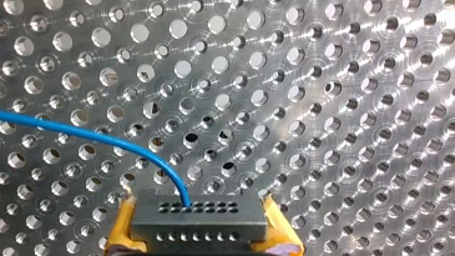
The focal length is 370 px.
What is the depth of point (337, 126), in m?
0.215
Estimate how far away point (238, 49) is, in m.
0.198
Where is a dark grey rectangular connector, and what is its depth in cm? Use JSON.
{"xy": [221, 225], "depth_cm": 12.0}
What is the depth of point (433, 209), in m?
0.235
